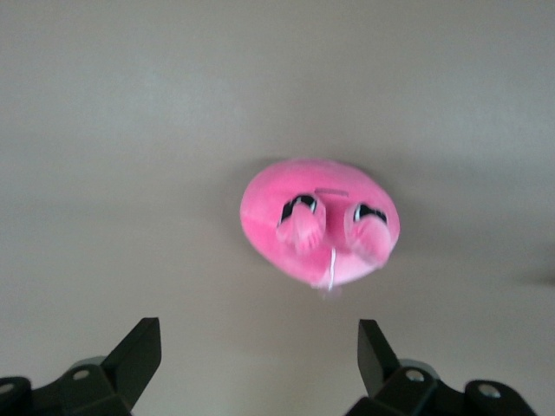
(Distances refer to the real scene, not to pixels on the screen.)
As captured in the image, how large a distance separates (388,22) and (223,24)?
209 mm

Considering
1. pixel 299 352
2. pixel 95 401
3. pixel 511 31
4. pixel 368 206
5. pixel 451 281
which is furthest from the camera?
pixel 299 352

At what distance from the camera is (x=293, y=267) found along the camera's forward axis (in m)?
0.381

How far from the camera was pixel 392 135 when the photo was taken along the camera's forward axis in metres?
0.452

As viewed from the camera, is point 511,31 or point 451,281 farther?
point 451,281

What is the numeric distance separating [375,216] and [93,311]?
47.3cm

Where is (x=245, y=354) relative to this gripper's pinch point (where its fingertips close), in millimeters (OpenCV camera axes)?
(-45, 167, 374)

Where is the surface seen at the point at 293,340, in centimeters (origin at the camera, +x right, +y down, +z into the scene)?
(2.1, 20.3, 52.9)

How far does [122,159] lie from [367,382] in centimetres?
44.9

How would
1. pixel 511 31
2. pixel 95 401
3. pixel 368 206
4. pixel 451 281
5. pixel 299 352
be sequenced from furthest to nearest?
1. pixel 299 352
2. pixel 451 281
3. pixel 511 31
4. pixel 368 206
5. pixel 95 401

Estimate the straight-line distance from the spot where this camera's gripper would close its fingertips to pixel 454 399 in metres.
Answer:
0.090

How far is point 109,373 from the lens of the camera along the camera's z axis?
0.374ft

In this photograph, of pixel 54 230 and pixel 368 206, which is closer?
pixel 368 206

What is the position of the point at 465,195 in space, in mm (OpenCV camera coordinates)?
(258, -23, 466)

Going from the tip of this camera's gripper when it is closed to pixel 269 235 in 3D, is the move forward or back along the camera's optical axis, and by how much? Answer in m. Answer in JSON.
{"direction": "forward", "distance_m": 0.206}

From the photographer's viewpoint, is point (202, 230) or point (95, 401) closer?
point (95, 401)

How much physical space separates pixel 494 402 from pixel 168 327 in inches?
20.41

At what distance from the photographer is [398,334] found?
520 millimetres

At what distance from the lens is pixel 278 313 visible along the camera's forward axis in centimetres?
52.0

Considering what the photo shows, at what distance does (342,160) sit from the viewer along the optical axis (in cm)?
46.2

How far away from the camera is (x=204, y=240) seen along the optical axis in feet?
1.630

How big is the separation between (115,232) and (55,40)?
10.58 inches

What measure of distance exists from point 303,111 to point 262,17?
127mm

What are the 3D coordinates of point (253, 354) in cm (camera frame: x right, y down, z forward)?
(-4.3, 22.9, 53.8)

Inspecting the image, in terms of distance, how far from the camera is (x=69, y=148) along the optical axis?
472 millimetres

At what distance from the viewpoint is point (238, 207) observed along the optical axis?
1.585ft

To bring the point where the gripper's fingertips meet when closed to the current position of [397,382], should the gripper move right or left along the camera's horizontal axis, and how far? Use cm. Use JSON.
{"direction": "right", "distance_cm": 4.6}
